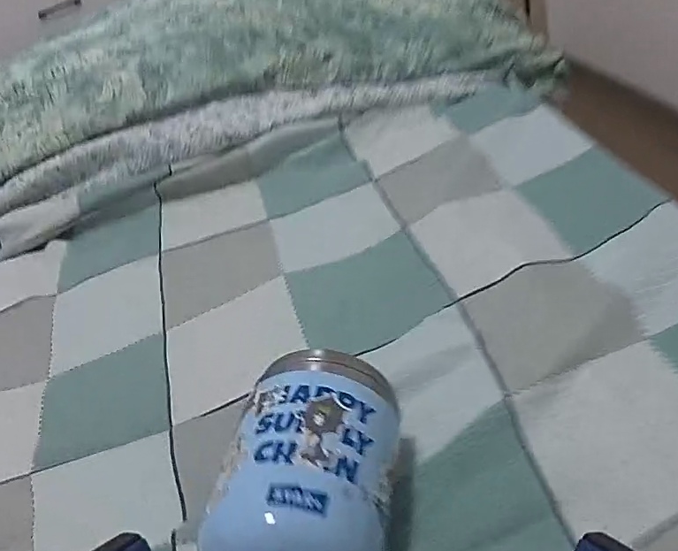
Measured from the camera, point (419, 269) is 466mm away.
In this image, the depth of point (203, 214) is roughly 622mm.
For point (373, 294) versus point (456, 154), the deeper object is point (456, 154).
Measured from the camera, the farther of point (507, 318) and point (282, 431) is point (507, 318).
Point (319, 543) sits 246mm from the camera.
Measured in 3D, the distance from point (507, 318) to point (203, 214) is 334mm.
